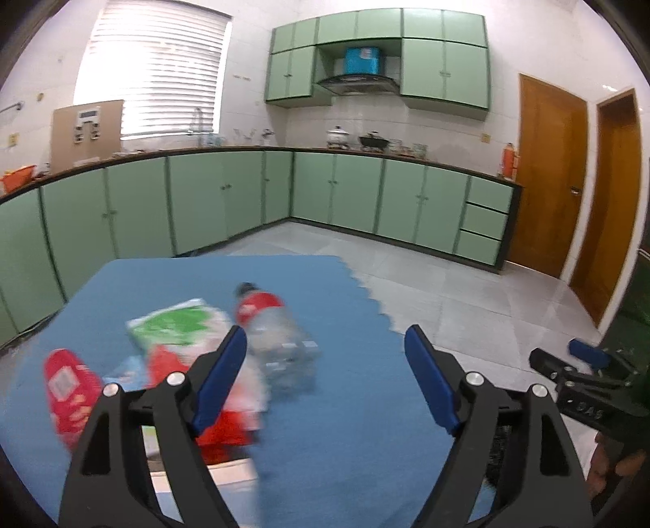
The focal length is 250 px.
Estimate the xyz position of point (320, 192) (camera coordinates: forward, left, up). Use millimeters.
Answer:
(2343, 64, 723)

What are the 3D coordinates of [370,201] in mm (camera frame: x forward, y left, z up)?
(2136, -382, 582)

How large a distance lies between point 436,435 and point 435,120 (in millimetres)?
2660

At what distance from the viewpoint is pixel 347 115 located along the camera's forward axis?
2.426 metres

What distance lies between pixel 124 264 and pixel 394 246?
2.027 m

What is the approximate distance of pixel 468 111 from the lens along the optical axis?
163.5cm

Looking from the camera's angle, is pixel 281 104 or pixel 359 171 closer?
pixel 359 171

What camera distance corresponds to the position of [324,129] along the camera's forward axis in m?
2.614

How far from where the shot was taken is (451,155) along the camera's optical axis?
6.857 feet

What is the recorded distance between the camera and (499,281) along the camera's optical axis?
1.665 meters

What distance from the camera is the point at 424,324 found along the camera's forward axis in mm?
1158

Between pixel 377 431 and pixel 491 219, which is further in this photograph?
pixel 491 219

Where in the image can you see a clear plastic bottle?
[280, 345]

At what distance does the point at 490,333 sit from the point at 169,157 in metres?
2.128

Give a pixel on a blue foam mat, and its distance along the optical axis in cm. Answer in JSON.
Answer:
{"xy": [345, 427], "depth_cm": 18.7}

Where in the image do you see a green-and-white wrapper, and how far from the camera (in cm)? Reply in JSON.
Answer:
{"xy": [179, 325], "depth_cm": 26.0}

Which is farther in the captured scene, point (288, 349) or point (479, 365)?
point (479, 365)

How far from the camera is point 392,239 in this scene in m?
2.169

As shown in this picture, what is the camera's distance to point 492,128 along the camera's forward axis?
69.94 inches

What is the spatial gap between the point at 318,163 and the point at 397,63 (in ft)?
4.839
